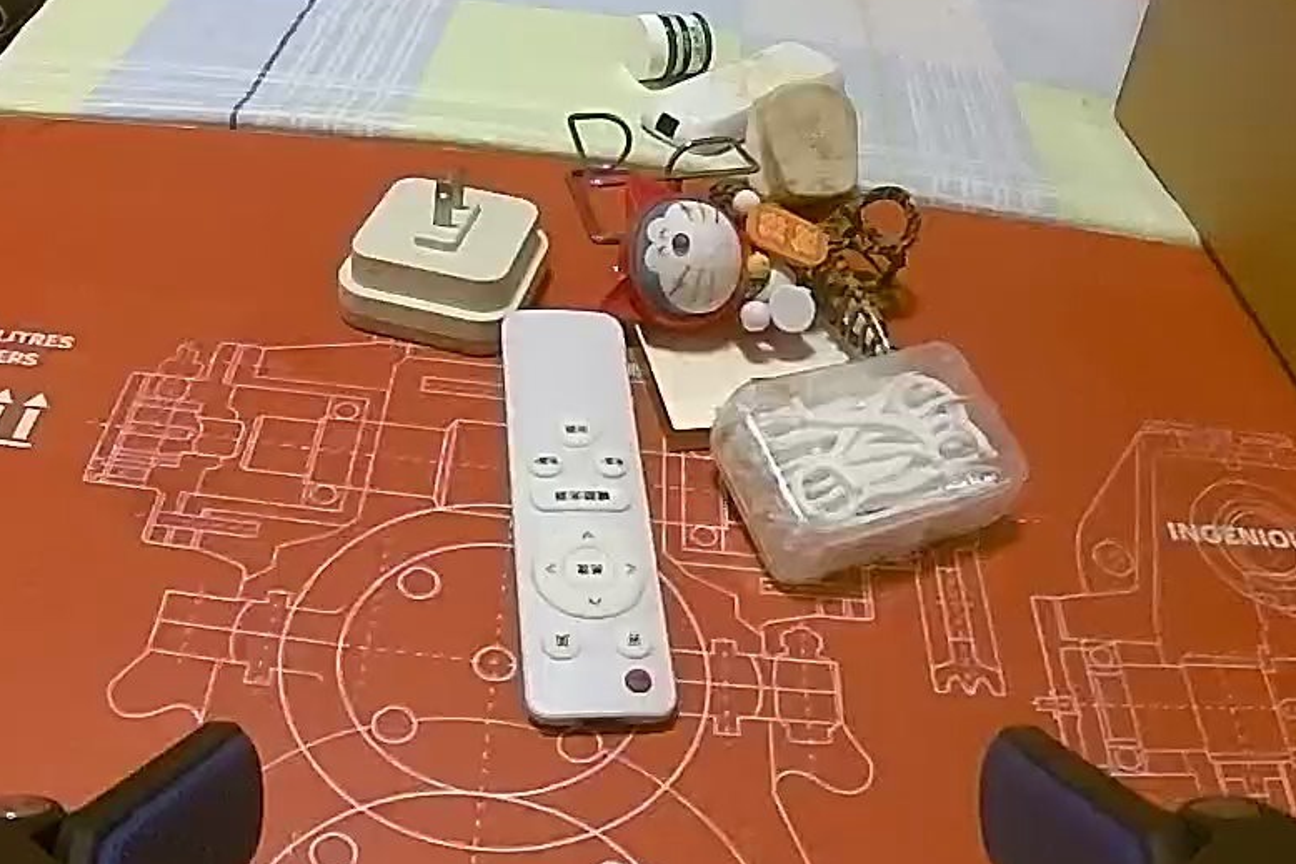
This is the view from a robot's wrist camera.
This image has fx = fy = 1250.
(1) In normalised coordinates running from -1 at the left edge to +1 at the right edge, is the white plug adapter's horizontal coordinate positive or negative?
Solution: negative
(2) Suppose the white plug adapter moved straight down the image without any sideways drift. Would it end up in the left half of the frame?
Solution: yes
